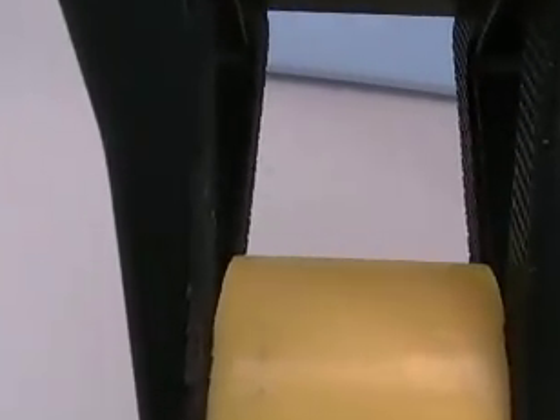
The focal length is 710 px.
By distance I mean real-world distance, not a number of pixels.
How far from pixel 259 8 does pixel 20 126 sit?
0.43m

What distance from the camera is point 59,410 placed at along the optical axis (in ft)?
1.21

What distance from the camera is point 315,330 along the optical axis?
7.3cm

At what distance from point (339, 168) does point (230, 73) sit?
38.0cm

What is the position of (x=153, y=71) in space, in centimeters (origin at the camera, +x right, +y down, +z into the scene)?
(-1.0, -1.2, 6.2)

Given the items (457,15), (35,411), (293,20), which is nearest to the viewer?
(457,15)

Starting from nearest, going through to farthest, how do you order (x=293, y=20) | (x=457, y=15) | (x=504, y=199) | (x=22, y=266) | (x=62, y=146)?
(x=504, y=199) → (x=457, y=15) → (x=22, y=266) → (x=62, y=146) → (x=293, y=20)

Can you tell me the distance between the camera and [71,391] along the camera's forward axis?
37.4cm

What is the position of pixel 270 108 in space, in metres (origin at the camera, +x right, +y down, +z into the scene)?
(-0.006, -0.072, 0.518)

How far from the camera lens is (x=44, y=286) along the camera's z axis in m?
0.42

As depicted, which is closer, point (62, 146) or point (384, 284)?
point (384, 284)

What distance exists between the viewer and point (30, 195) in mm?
467

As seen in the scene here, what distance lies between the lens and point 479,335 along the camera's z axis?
0.07 metres

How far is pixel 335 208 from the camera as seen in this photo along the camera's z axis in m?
0.46

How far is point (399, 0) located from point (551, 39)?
6.0 centimetres

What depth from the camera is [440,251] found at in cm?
43.0

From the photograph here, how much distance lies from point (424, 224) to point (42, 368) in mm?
237

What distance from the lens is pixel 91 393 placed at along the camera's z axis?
373 mm

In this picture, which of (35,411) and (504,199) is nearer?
(504,199)

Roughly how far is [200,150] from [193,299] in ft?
0.05

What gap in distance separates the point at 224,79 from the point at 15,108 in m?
0.46

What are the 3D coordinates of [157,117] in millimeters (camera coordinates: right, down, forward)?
(-10, -8, 63)

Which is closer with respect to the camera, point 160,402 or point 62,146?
point 160,402
